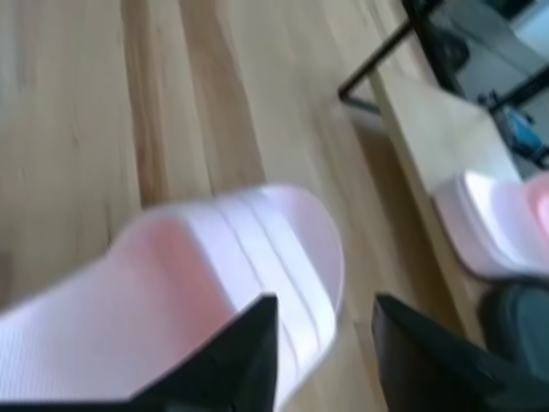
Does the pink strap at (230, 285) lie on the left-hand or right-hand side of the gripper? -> left
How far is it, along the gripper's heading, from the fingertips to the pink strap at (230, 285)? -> ~50 mm
